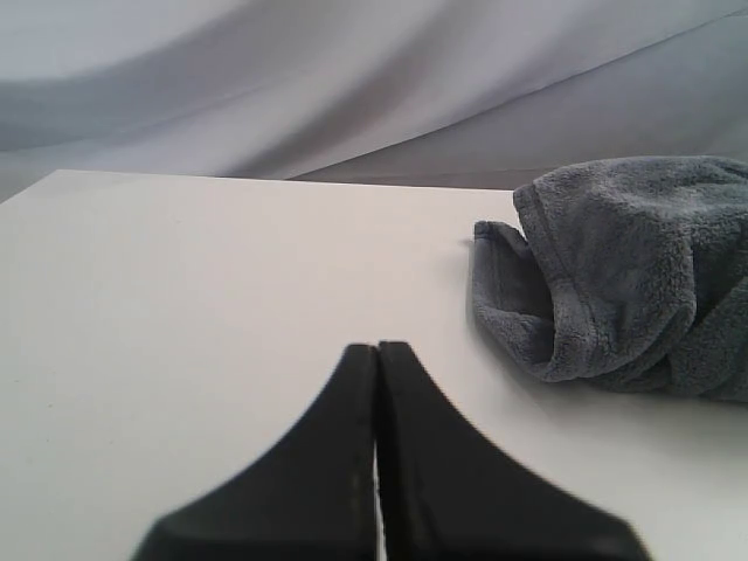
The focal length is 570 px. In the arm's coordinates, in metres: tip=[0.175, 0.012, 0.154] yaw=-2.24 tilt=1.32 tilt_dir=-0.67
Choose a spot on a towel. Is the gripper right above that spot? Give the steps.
Towel: pixel (620, 292)
Where the gripper would land: below the image
Error right in the image ≈ 0.145 m
Error up in the image ≈ 0.190 m
Image right, in the arm's axes = (cos(yaw), sin(yaw)) = (cos(-2.24), sin(-2.24)) = (-0.620, -0.784)
Image up, in the arm's axes = (-sin(yaw), cos(yaw)) = (0.784, -0.620)
Move = error right × image right + error up × image up = 0.145 × (-0.620, -0.784) + 0.190 × (0.784, -0.620) = (0.059, -0.231) m
Goal = tip + move = (0.175, 0.012) + (0.059, -0.231) = (0.234, -0.219) m
Length of the move = √(0.059² + (-0.231)²) = 0.238 m
Lined up (within 0.02 m)? 0.238 ≥ 0.02, so no
